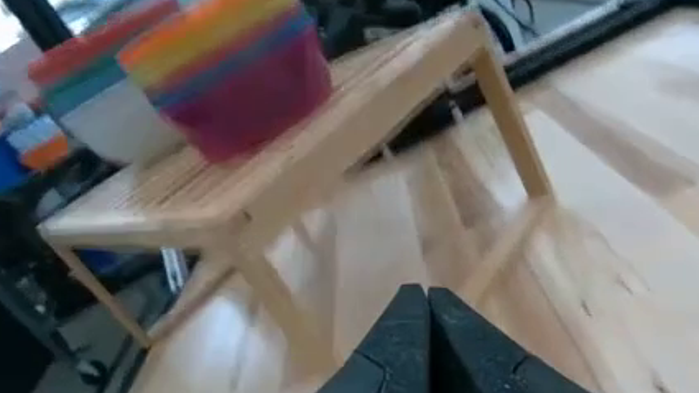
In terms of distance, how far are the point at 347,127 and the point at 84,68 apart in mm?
273

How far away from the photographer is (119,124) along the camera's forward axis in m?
0.476

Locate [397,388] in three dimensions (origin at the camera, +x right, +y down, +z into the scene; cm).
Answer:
(0.6, 2.4, 6.4)

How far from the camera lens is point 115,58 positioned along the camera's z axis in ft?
1.488

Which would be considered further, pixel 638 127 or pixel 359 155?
pixel 638 127

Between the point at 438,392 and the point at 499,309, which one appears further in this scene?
the point at 499,309

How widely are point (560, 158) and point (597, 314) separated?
0.225 meters

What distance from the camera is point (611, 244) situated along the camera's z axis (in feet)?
1.187

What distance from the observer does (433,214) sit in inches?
21.06

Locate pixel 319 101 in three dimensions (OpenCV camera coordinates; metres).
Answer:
(-0.020, -0.068, 0.386)

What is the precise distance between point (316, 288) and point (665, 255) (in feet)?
1.027

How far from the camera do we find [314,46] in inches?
15.46

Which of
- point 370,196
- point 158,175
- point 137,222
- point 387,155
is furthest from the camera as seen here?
point 387,155

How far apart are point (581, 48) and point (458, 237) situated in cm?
40.5

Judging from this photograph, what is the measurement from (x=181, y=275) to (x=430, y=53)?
48.2 cm

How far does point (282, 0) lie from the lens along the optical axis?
368 mm

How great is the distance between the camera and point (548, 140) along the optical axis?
21.46 inches

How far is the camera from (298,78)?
37.8 centimetres

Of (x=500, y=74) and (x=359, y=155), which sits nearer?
(x=359, y=155)

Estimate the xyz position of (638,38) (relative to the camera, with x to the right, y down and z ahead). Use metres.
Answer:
(0.363, -0.198, 0.656)

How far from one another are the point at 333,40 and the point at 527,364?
50.6 cm

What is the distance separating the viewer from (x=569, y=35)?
76.0cm

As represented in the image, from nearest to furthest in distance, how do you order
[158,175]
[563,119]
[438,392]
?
[438,392]
[158,175]
[563,119]
